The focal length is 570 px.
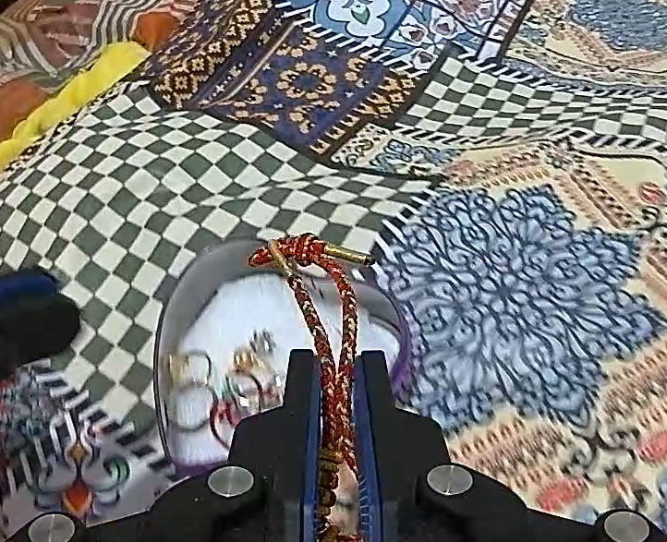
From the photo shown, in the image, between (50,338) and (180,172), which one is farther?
(180,172)

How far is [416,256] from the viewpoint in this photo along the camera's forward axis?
249 millimetres

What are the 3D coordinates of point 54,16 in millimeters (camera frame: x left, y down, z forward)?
(490, -439, 842)

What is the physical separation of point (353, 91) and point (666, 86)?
0.768 feet

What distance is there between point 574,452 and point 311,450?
123 millimetres

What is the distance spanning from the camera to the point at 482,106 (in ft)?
1.23

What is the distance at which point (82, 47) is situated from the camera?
80.0 centimetres

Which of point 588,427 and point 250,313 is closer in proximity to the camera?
point 588,427

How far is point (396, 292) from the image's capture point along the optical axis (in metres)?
0.24

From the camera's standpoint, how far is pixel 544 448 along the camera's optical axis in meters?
0.18

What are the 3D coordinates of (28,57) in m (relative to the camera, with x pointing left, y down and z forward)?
(0.489, -0.334, 0.773)

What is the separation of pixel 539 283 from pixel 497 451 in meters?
0.08

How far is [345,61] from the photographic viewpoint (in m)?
0.40

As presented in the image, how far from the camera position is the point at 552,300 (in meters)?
0.22

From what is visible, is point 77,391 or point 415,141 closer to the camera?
point 77,391

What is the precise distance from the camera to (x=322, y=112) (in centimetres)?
36.3

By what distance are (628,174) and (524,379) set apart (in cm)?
13.2

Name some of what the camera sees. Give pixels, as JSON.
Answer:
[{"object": "braided cord", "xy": [334, 339]}]
